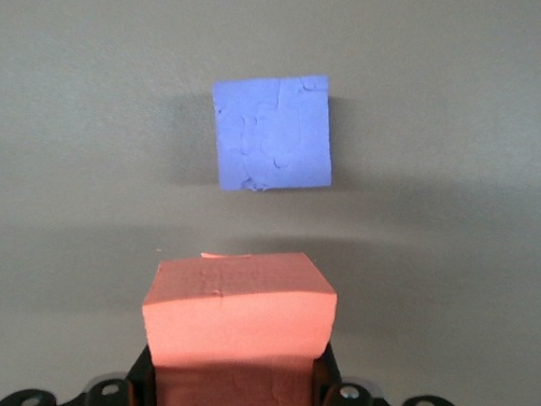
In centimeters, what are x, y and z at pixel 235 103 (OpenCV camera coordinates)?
(-1.9, -5.2, 22.3)

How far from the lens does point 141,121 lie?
0.922 ft

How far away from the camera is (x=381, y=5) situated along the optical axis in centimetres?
27.3

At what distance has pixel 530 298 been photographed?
0.981 ft

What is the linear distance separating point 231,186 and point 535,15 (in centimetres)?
23.0

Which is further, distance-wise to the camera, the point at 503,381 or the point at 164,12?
the point at 503,381

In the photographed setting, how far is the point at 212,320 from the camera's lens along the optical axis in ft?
0.42

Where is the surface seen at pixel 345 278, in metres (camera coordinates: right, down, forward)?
(0.053, 0.054, 0.296)

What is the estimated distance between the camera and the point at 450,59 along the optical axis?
0.913 ft

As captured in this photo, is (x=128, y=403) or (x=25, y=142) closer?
(x=128, y=403)

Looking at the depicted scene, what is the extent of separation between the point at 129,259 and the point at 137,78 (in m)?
0.12

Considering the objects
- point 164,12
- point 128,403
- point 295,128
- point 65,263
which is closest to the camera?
point 128,403

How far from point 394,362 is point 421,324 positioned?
1.36 inches

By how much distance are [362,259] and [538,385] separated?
16.6cm

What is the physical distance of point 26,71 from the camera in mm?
276

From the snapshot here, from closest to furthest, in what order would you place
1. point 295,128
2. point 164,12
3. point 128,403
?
point 128,403
point 295,128
point 164,12

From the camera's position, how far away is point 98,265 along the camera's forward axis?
0.961 ft

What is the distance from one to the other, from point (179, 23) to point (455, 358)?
0.30 m

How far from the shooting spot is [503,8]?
274mm

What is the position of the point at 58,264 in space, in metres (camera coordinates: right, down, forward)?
(-0.151, 0.044, 0.292)

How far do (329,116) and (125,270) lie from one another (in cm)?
17.8

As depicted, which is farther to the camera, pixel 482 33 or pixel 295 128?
pixel 482 33

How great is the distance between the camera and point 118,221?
0.949 ft
